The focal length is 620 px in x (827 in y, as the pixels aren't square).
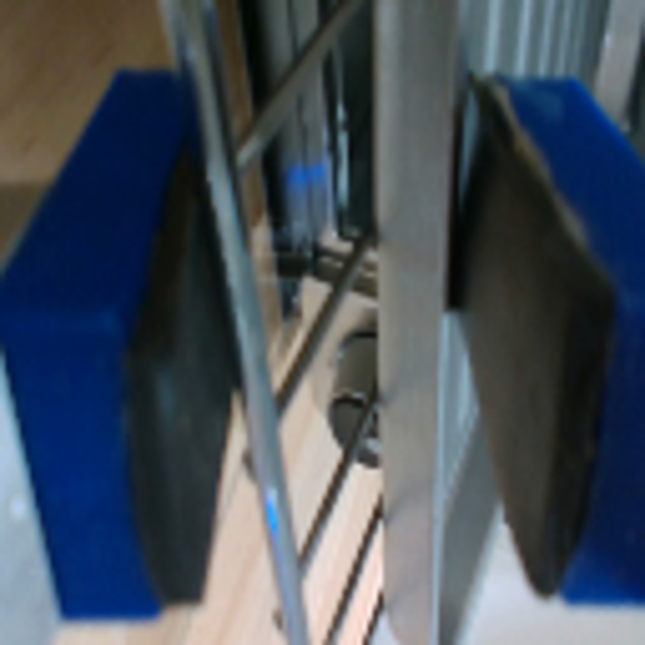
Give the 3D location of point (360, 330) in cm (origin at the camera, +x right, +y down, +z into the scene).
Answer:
(1.5, 0.3, 24.8)

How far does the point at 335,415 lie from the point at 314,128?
0.084 metres

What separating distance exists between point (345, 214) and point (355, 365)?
4.5cm

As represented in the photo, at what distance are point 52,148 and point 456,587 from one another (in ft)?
0.394

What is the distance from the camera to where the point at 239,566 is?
0.927 feet

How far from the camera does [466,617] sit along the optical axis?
0.148 meters

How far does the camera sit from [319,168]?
240 mm

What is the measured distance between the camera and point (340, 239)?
25.0 centimetres

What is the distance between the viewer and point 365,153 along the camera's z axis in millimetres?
241

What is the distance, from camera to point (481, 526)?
15.5cm

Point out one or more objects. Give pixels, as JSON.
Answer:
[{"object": "tray handle", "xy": [415, 304]}, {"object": "thinner rack wire", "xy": [254, 380]}]

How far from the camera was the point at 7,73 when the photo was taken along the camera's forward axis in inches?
4.96

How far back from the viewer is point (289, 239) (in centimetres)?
25.1

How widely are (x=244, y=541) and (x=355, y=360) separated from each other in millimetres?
88

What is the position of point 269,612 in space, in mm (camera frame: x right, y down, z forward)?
(-28, 114, 326)
